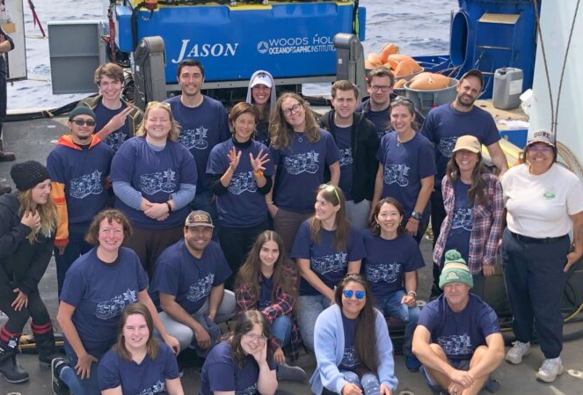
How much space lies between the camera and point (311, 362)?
708 centimetres

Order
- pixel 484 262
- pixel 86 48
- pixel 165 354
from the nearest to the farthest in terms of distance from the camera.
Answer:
pixel 165 354, pixel 484 262, pixel 86 48

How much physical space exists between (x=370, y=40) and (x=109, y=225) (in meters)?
19.6

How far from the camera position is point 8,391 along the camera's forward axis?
21.8ft

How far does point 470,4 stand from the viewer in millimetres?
11770

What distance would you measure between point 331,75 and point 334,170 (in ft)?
12.8

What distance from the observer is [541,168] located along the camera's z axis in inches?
270

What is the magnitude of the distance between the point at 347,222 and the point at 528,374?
5.38 feet

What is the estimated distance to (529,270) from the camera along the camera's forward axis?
274 inches

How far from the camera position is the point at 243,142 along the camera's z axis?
23.5 ft

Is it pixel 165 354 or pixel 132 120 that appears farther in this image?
pixel 132 120

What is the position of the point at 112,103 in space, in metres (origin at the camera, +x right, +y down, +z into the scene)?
(-1.34, -0.70, 7.49)

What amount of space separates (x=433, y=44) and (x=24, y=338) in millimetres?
19085

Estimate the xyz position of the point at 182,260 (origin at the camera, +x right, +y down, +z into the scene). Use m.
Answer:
(-0.71, 0.41, 6.61)

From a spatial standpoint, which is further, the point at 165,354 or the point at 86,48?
the point at 86,48

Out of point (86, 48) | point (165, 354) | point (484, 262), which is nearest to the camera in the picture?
point (165, 354)

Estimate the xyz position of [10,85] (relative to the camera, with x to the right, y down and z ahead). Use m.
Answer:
(-5.96, -2.36, 21.24)

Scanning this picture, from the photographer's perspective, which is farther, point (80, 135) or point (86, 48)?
point (86, 48)

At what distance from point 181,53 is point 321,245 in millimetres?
4144

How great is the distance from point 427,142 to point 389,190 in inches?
18.0

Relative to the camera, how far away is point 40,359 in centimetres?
693

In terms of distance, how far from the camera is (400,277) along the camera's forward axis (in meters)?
7.27

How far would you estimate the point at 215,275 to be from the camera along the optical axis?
679 centimetres
